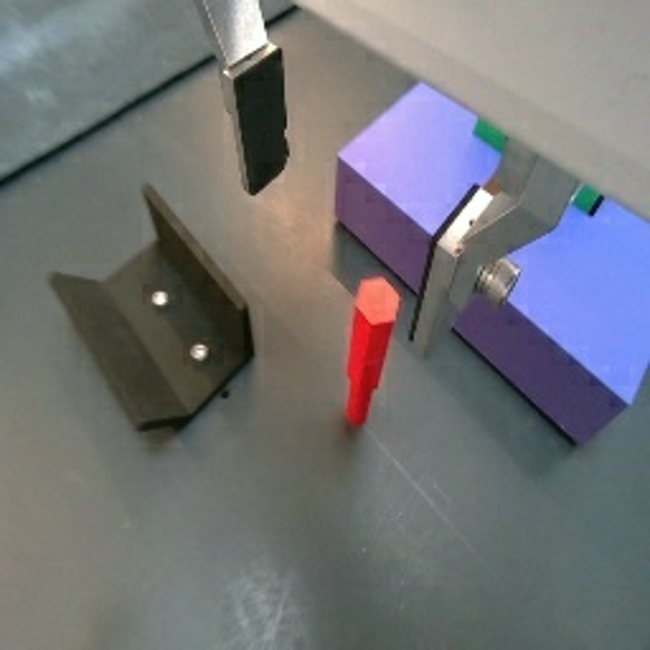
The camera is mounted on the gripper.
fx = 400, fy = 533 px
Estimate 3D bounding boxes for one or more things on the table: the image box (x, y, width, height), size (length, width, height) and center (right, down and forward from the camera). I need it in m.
red hexagonal peg: [345, 277, 56, 150]; [0.020, 0.020, 0.099]; [0.024, 0.020, 0.234] m
black metal bracket: [51, 185, 203, 247]; [0.118, 0.085, 0.048]; [-0.121, -0.006, 0.276] m

